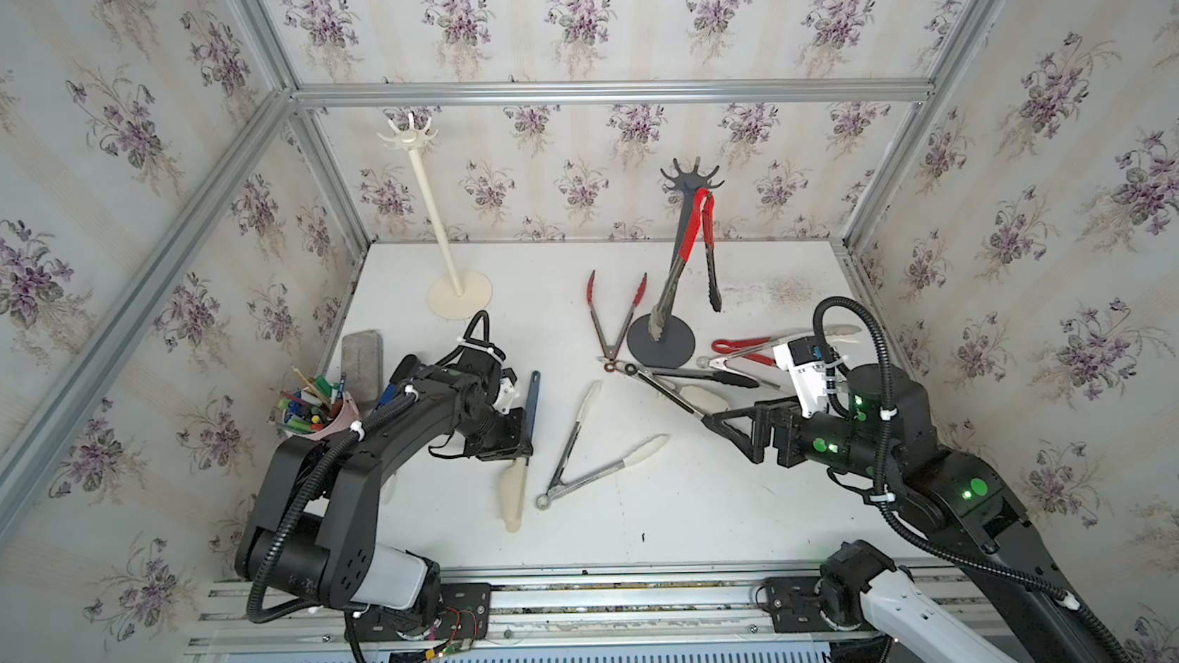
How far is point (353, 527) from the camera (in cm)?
43.0
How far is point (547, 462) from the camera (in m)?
0.89
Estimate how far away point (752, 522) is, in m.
0.83
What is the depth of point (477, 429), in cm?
73.6
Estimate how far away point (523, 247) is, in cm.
125.7
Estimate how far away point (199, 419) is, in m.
0.76
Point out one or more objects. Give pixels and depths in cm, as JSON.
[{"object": "grey whiteboard eraser", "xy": [361, 353], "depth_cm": 99.6}, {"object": "cream utensil rack stand", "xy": [455, 294], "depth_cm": 112.1}, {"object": "red tipped steel tongs", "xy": [609, 349], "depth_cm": 102.5}, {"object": "cream tipped steel tongs", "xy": [557, 486], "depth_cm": 84.8}]
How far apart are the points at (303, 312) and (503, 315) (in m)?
0.38
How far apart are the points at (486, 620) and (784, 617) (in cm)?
42.7
